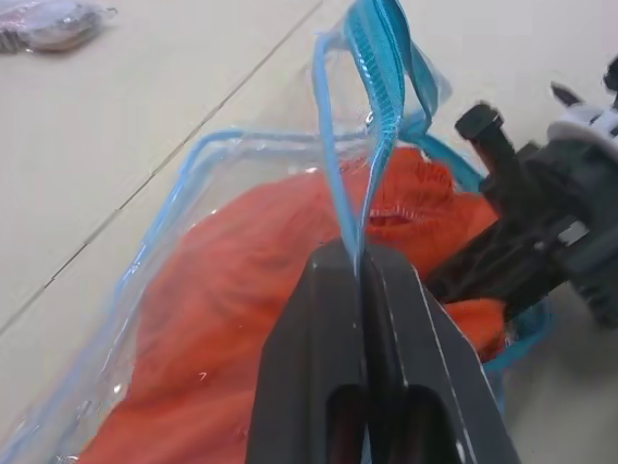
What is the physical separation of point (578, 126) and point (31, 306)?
0.30m

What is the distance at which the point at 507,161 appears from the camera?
0.16m

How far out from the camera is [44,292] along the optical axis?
26.9 centimetres

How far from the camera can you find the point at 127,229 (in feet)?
0.96

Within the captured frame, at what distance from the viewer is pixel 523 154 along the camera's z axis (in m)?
0.17

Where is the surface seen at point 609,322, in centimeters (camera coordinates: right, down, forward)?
(12.9, 3.9, 17.5)

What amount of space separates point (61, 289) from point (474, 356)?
0.27 metres

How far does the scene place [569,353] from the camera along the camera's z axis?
17.5cm

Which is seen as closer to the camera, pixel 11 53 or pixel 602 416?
pixel 602 416

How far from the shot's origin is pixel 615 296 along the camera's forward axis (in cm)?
15.3

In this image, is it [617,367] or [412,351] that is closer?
[412,351]

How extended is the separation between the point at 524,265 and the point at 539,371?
0.173 ft

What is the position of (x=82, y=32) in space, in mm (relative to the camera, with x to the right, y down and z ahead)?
(-261, -230, 488)

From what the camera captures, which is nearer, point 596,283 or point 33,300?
point 596,283

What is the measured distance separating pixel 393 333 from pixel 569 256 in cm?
11.0

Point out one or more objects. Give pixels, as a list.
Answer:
- plastic wall (182, 193)

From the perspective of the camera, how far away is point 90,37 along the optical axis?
52.9cm

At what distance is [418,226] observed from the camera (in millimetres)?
181
